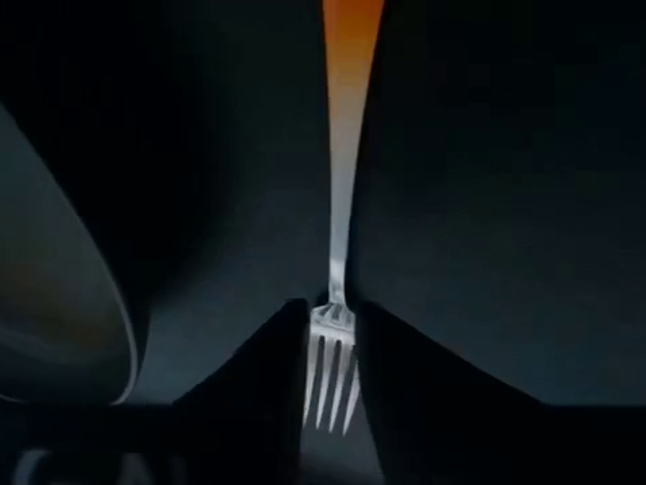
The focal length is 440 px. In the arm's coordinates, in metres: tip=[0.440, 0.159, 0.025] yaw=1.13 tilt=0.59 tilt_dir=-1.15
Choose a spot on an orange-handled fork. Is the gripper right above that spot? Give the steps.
Orange-handled fork: at (339, 243)
Where the gripper would land: (372, 249)
Offset right in the picture ~ -0.009 m
Offset up in the picture ~ 0.000 m
Picture right, in the arm's axes = (cos(yaw), sin(yaw)) = (cos(1.13), sin(1.13)) = (0.427, 0.904)
Picture up, in the arm's axes = (-sin(yaw), cos(yaw)) = (-0.904, 0.427)
Move = offset right * picture right + offset up * picture up = -0.009 * (0.427, 0.904) + 0.000 * (-0.904, 0.427) = (-0.004, -0.008) m
Goal = tip + move = (0.440, 0.159) + (-0.004, -0.008) = (0.436, 0.151) m
Distance to move = sqrt((-0.004)**2 + (-0.008)**2) = 0.009 m
Lined up (within 0.02 m)? 0.009 < 0.02, so yes
